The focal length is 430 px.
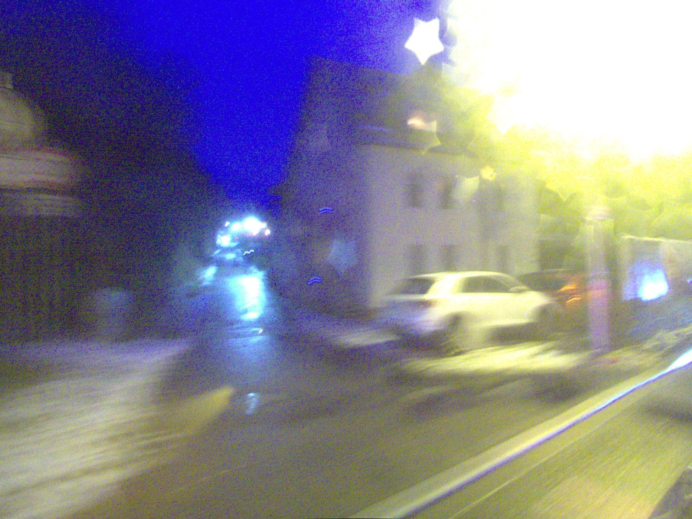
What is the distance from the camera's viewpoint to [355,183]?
17.8 m

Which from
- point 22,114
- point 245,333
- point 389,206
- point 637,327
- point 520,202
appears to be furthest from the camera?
point 520,202

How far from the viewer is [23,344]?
9.30m

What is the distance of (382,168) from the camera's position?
55.4 ft

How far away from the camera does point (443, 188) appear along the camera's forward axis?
18.5m

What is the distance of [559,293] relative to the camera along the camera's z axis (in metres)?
10.3

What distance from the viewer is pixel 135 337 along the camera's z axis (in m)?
14.5

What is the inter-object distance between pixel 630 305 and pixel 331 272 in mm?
13903

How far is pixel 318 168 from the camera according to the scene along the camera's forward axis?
71.3ft

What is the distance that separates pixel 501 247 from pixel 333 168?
28.1 ft

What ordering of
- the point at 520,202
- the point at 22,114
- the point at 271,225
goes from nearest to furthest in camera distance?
the point at 22,114 → the point at 520,202 → the point at 271,225

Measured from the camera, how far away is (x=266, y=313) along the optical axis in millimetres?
19770

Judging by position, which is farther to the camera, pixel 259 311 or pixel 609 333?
pixel 259 311

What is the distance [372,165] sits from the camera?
54.8 ft

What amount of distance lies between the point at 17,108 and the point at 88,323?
8165mm

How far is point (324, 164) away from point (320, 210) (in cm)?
228

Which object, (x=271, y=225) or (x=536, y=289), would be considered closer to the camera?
(x=536, y=289)

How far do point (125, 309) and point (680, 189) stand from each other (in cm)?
1952

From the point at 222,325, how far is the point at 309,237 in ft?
17.8

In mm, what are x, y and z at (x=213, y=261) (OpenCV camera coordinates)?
(-18628, 249, 61034)

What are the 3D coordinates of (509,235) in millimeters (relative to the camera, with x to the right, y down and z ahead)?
(7623, -1057, 19767)

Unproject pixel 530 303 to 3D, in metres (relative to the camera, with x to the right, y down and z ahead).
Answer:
(3.91, 0.91, 9.02)

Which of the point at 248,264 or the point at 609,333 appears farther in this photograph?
the point at 248,264
